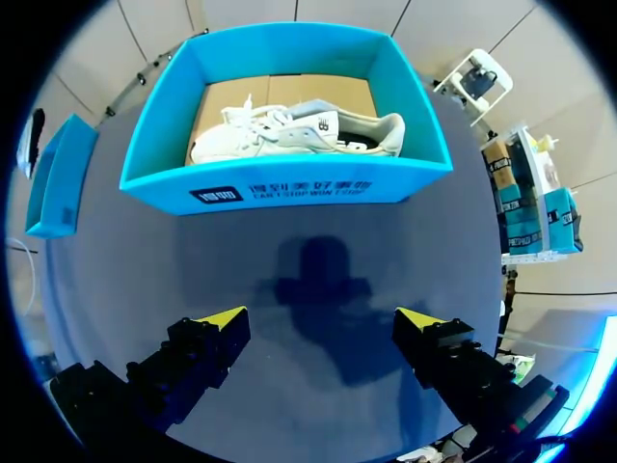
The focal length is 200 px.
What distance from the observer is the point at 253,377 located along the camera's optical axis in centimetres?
25.6

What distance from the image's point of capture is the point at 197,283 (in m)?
0.263

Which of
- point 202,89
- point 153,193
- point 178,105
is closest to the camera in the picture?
point 153,193

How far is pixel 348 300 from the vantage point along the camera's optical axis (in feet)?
0.960

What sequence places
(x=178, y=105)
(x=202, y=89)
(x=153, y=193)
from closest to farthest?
1. (x=153, y=193)
2. (x=178, y=105)
3. (x=202, y=89)

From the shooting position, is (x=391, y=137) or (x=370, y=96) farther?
(x=370, y=96)

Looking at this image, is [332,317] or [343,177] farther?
[332,317]

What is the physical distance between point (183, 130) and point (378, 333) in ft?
1.552

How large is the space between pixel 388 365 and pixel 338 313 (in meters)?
0.142

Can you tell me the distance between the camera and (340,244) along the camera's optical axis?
30.1 cm

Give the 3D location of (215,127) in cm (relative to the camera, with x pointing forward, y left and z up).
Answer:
(23.0, 15.2, 15.6)

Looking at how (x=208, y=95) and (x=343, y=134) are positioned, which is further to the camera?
(x=208, y=95)

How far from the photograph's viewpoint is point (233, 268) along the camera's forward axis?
0.274 m

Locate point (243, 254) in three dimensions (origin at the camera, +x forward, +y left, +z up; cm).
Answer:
(27.9, 11.4, -2.5)

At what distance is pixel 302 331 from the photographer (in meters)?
0.278

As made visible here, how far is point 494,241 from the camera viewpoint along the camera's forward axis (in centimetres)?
35.6

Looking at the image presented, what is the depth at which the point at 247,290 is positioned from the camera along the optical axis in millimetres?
274

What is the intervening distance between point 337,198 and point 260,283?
16.3 cm

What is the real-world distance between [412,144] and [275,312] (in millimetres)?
311

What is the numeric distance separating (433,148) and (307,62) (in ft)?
0.989

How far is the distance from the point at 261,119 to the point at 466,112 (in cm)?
242.2

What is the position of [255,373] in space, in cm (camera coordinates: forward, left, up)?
(25.8, 10.6, -21.7)

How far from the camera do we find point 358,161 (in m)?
0.168
